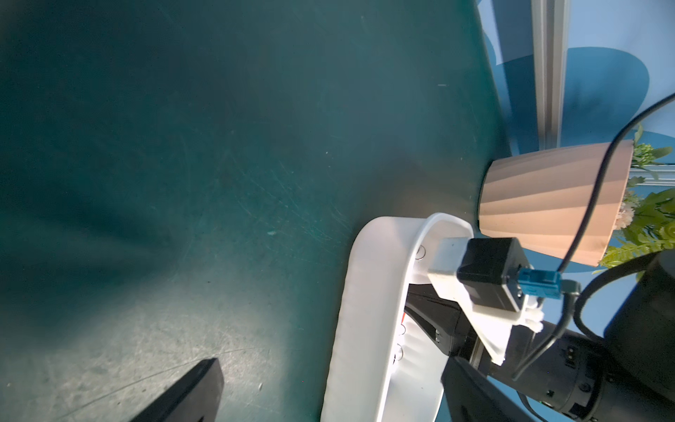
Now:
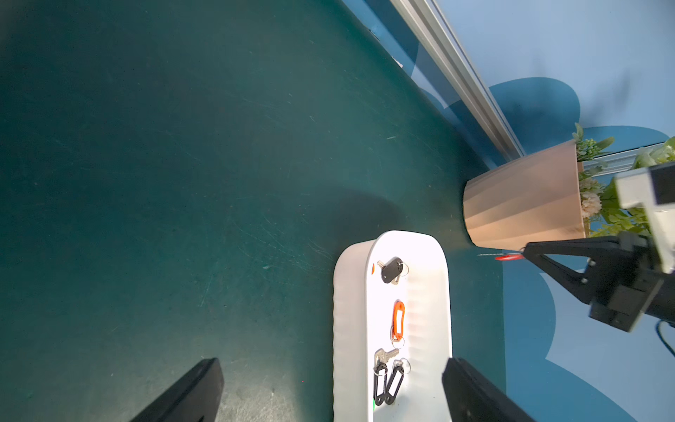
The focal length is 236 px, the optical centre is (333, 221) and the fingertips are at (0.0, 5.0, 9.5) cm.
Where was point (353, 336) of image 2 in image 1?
[369, 332]
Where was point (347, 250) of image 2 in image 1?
[373, 223]
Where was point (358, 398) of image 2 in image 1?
[363, 398]
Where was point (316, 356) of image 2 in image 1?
[315, 345]
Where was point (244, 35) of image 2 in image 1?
out of view
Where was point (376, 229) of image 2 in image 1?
[404, 201]
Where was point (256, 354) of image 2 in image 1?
[246, 343]
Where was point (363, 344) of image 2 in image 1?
[385, 345]
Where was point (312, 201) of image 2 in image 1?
[342, 151]
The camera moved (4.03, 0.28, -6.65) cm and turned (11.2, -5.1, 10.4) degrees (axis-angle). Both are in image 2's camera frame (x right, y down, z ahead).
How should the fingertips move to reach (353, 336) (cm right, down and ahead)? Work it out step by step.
Same point in image 1: (369, 332)
Lens distortion: small
Corrected for the turn = (369, 332) rotated by (-11.2, 5.1, -10.4) degrees = (424, 386)
Disparity in x = 424 - 353 = 71 px
Pixels from centre = 424 - 333 = 91 px
Depth = (focal length * move right - pixels from centre * move ahead) / disparity = (236 * 4.03 - 91 * (-6.65)) / 71 = (951.08 - (-605.15)) / 71 = 1556.23 / 71 = 21.9 cm
Right of the camera: about 1.9 cm
Down from the camera: about 9.9 cm
From the fingertips = (right, down, depth) - fingertips = (1.9, 9.9, 21.9) - (0.0, 5.0, 9.5) = (1.9, 4.9, 12.4) cm
Would the fingertips close on that exact spot? no
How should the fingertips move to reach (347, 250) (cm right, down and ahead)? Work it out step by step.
Same point in image 1: (373, 223)
Lens distortion: small
Corrected for the turn = (373, 223) rotated by (-11.2, 5.1, -10.4) degrees = (400, 260)
Disparity in x = 400 - 347 = 53 px
Pixels from centre = 400 - 333 = 67 px
Depth = (focal length * move right - pixels from centre * move ahead) / disparity = (236 * 4.03 - 67 * (-6.65)) / 53 = (951.08 - (-445.55)) / 53 = 1396.63 / 53 = 26.4 cm
Right of the camera: about 1.5 cm
Down from the camera: about 2.9 cm
From the fingertips = (right, down, depth) - fingertips = (1.5, 2.9, 26.4) - (0.0, 5.0, 9.5) = (1.5, -2.1, 16.9) cm
Would the fingertips close on that exact spot? no
